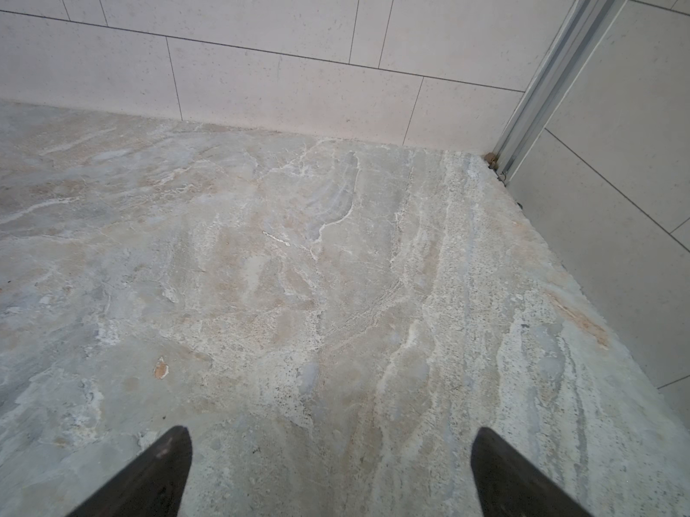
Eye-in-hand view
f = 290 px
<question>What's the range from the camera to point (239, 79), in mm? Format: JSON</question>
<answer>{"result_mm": 355}</answer>
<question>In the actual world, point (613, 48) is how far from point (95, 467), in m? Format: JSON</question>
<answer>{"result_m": 0.535}</answer>
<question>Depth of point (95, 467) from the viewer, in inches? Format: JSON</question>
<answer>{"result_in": 5.1}</answer>
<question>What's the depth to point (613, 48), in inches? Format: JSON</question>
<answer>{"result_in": 12.8}</answer>
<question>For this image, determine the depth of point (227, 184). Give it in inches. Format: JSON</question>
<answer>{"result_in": 11.3}</answer>
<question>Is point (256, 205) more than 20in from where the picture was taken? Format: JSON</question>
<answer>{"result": false}</answer>
